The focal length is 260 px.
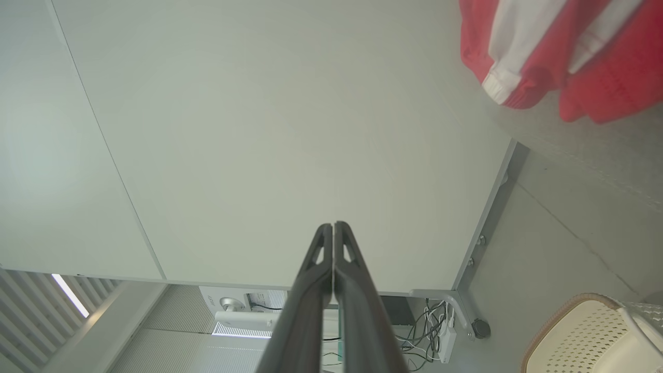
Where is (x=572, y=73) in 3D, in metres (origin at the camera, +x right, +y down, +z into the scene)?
(0.116, -0.064, 0.117)

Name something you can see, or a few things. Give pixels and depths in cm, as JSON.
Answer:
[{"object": "clothing", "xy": [559, 52], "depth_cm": 11.0}]

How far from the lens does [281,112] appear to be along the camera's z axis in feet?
2.226

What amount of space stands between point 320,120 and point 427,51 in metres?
0.304

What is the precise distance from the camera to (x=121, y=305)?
66.61 inches

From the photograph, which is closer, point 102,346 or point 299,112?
point 299,112

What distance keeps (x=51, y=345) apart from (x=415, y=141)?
2.411 meters

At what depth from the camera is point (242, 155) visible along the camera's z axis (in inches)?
29.25

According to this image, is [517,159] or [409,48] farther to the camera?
[517,159]

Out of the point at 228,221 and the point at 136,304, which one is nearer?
the point at 228,221

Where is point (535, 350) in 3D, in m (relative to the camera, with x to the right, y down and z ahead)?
(0.398, 0.281, 0.480)

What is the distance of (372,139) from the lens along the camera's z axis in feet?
2.313

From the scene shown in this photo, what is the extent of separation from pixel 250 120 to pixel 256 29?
21.3 cm

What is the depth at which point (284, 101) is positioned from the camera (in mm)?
663

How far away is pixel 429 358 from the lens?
1.388 m

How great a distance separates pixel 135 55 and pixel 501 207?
1.141 metres

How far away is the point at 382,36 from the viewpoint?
1.910 feet

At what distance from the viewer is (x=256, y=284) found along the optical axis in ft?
3.336
